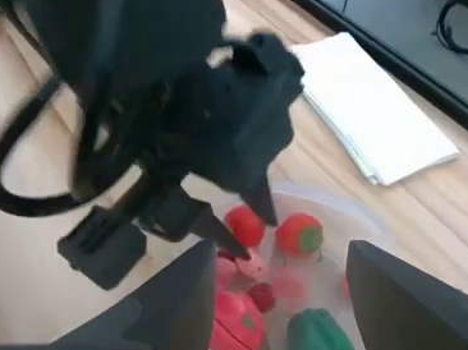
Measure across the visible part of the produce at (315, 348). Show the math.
True span ≈ 4.7 cm
Edges: (288, 348), (353, 348)
Apparent span = 353 − 288 = 65 px
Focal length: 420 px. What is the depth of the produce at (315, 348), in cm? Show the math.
Depth = focal length × true span ÷ apparent span = 420 × 4.7 ÷ 65 = 30.4 cm
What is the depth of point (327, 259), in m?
0.377
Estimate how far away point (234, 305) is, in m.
0.297
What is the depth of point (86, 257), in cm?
20.2
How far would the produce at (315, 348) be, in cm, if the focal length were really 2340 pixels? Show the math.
Depth = focal length × true span ÷ apparent span = 2340 × 4.7 ÷ 65 = 169.2 cm
